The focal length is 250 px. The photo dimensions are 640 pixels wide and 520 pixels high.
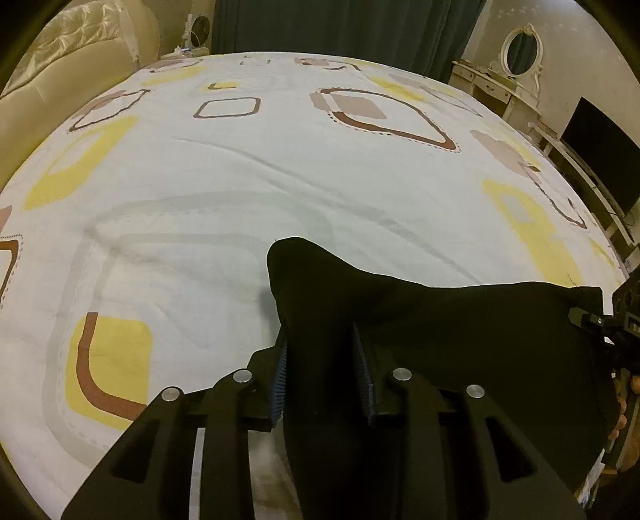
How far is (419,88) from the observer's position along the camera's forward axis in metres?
0.685

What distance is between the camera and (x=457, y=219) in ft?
0.758

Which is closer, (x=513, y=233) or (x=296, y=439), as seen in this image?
(x=296, y=439)

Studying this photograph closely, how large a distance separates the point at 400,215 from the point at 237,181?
0.156 m

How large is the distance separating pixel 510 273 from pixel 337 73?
73.8 cm

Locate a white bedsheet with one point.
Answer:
(239, 192)

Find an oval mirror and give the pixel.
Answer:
[520, 52]

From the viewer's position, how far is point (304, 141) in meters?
0.270

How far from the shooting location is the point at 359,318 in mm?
111

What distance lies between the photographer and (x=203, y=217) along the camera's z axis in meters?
0.182

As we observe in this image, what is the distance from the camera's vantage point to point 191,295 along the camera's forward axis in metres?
0.144

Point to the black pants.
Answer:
(459, 332)

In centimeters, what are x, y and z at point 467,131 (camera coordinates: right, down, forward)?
(35.3, -33.0, 45.6)

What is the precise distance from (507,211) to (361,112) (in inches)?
11.48

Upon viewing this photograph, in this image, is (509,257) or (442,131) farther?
(442,131)

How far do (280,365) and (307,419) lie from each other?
2.8 cm

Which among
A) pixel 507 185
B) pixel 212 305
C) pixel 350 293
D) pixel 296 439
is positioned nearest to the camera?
pixel 296 439

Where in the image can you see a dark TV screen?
(600, 152)

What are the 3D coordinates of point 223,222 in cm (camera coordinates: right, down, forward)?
(-7.9, -3.5, 18.2)

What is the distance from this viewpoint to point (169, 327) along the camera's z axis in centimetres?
12.9

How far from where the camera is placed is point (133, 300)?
13.2cm
